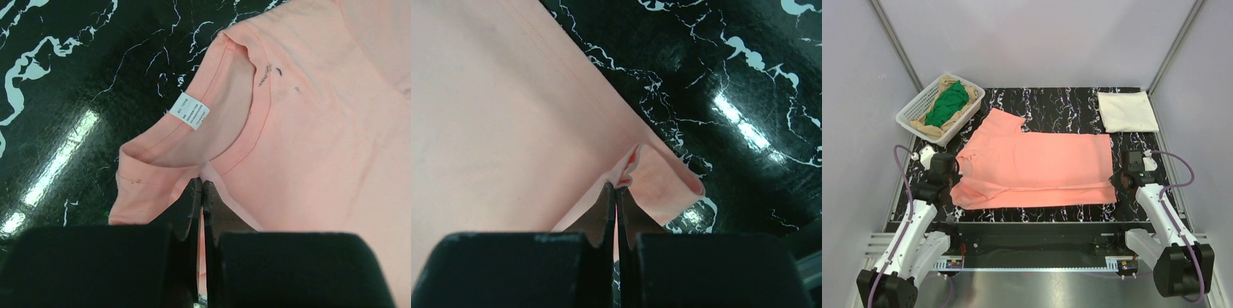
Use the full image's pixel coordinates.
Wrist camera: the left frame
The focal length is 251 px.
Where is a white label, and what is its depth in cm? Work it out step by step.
Pixel: (190, 110)
Opposite edges: (175, 101), (203, 119)
Span in pixels = √((203 − 175)² + (119 − 101)²) = 33 px
Actual span ≈ 3.1 cm
Depth = focal length × actual span / span in pixels = 251 × 3.1 / 33 = 23.6 cm
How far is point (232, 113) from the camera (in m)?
0.259
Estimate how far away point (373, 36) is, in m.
0.308
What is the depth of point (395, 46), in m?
0.319
